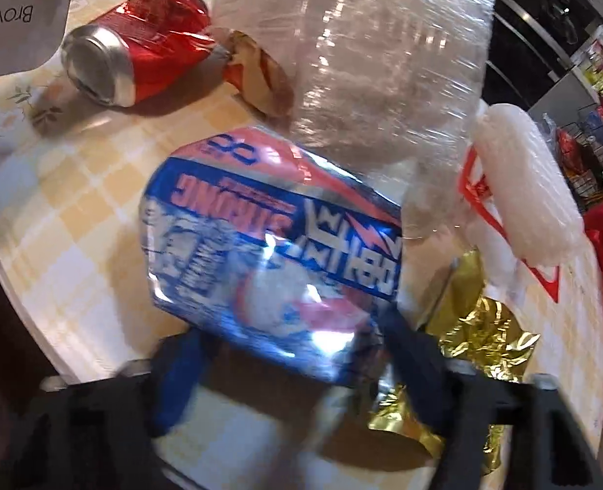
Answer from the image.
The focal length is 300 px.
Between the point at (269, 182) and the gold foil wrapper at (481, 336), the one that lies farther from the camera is the gold foil wrapper at (481, 336).
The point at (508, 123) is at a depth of 14.7 centimetres.
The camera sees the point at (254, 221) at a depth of 11.0 centimetres.
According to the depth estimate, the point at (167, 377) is 7.3 centimetres from the camera.
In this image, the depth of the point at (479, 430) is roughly 5.0 centimetres.
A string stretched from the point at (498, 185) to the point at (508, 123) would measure 4.3 centimetres.
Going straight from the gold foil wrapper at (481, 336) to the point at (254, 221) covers 14.4 centimetres.
